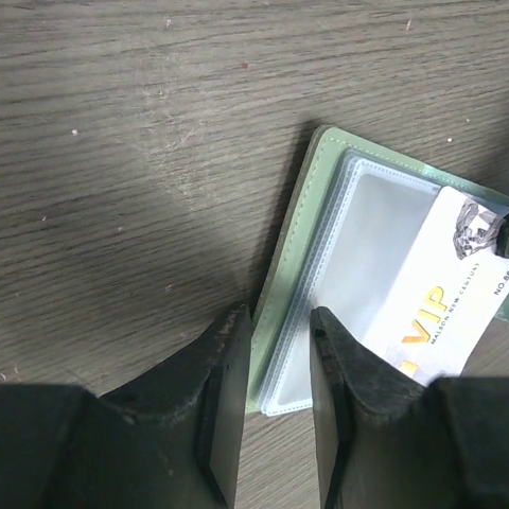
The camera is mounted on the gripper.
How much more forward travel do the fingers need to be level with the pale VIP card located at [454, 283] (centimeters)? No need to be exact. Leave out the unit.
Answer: 3
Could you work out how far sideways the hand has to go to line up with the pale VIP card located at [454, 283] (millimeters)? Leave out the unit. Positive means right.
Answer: 72
